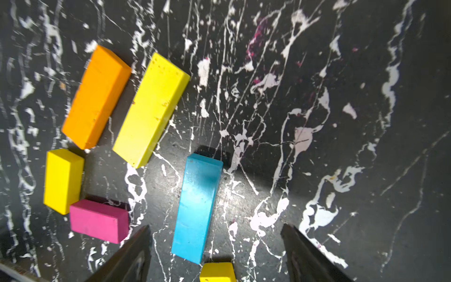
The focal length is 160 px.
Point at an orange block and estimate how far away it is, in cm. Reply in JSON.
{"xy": [107, 72], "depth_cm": 13.4}
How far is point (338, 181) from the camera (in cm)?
12.1
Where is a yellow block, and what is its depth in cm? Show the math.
Location: (165, 79)
Edges: (124, 160), (172, 64)
Size in the image = √((172 − 124)² + (160 − 64)²) = 107 px
Actual size ≈ 9.0 cm
Distance = focal length × actual size ÷ size in the image = 160 × 9.0 ÷ 107 = 13.5 cm
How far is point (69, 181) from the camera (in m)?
0.165
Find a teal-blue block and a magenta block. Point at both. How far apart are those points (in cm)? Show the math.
Teal-blue block: at (202, 167), depth ≈ 12.7 cm
Magenta block: at (101, 220), depth ≈ 16.2 cm
Difference in the image plane ≈ 12.2 cm
Depth difference = 16.2 − 12.7 = 3.5 cm
Straight-line distance = √(difference in the image plane² + depth difference²) = √(12.2² + 3.5²) = 12.7 cm
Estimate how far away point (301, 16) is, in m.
0.110
